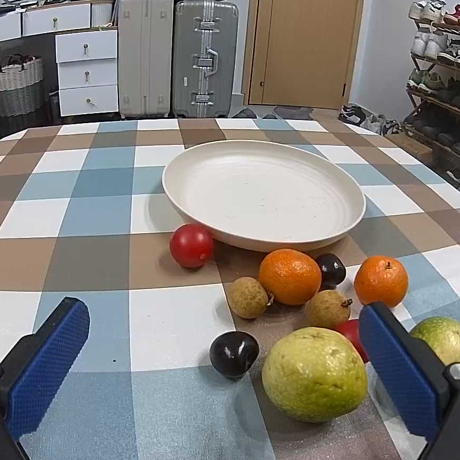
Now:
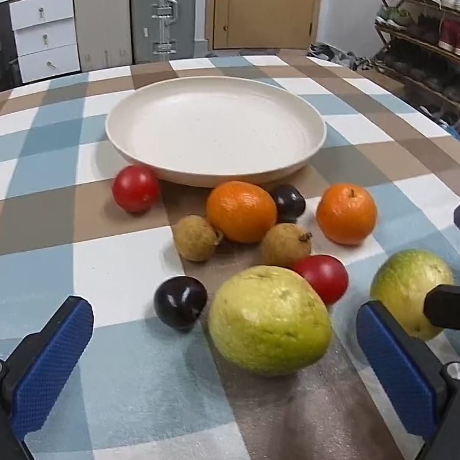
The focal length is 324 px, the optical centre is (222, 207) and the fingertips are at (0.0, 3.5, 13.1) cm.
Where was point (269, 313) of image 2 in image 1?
[321, 368]
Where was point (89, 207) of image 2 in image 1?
[144, 257]
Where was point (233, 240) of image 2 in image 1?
[281, 302]
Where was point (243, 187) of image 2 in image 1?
[294, 255]
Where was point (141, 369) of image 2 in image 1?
[193, 411]
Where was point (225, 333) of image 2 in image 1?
[280, 383]
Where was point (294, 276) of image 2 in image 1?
[340, 337]
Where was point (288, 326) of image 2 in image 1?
[336, 379]
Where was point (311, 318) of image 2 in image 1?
[354, 373]
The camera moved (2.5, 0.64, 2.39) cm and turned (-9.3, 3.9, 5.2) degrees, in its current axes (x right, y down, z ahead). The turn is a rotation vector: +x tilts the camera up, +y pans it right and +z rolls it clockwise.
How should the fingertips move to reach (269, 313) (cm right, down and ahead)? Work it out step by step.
Same point in image 1: (321, 368)
Lens distortion: too large to triangulate
Depth ≈ 11.7 cm
Right of the camera ≈ 1.8 cm
Down from the camera ≈ 4.0 cm
From the fingertips = (right, down, depth) − fingertips = (1.8, 4.0, 11.7) − (0.0, 3.5, 13.1) = (1.8, 0.5, -1.4) cm
Is that point where the fingertips would close? yes
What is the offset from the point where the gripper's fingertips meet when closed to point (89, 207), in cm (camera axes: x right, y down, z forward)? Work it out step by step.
Same point in image 1: (144, 257)
Lens distortion: too large to triangulate
Depth ≈ 25.8 cm
Right of the camera ≈ -11.3 cm
Down from the camera ≈ 0.0 cm
From the fingertips = (right, down, depth) − fingertips = (-11.3, 0.0, 25.8) − (0.0, 3.5, 13.1) = (-11.3, -3.5, 12.7) cm
Is that point where the fingertips would close? no
